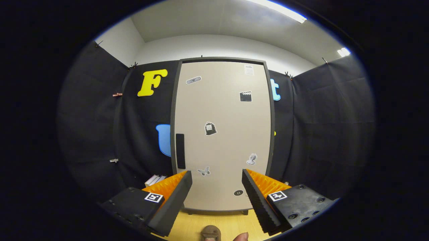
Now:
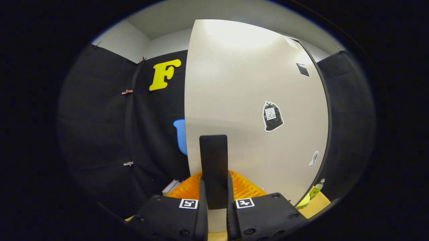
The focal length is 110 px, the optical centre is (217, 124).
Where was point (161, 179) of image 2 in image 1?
[142, 177]
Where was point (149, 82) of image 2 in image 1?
[138, 88]
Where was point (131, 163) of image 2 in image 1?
[116, 160]
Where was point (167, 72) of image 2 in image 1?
[154, 81]
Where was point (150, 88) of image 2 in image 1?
[139, 94]
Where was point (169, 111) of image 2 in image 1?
[153, 117]
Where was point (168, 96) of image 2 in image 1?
[152, 103]
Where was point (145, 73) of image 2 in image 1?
[134, 78]
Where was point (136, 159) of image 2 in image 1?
[121, 156]
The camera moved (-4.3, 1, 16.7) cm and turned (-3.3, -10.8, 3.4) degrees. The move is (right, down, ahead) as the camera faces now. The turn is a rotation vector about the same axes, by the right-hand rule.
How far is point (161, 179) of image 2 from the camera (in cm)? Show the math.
Same point in image 1: (142, 177)
Lens distortion: too large to triangulate
Estimated depth ≈ 74.9 cm
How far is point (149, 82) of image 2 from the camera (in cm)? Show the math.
Same point in image 1: (138, 88)
Lens distortion: too large to triangulate
Estimated depth ≈ 78.3 cm
